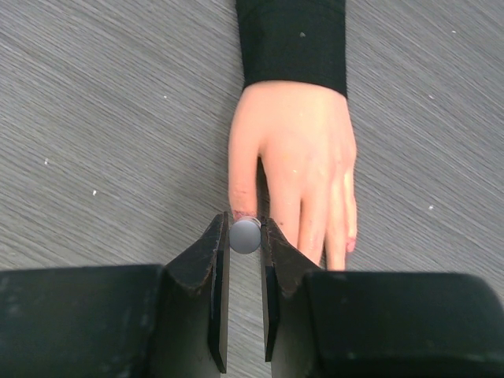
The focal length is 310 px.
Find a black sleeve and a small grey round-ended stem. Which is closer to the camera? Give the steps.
Black sleeve: pixel (293, 41), depth: about 17.9 cm
Small grey round-ended stem: pixel (246, 231), depth: about 13.8 cm
Comparison: 13.8 < 17.9
Closer to the camera: small grey round-ended stem
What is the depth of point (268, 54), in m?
0.18
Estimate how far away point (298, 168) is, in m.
0.18
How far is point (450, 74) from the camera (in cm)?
25.5
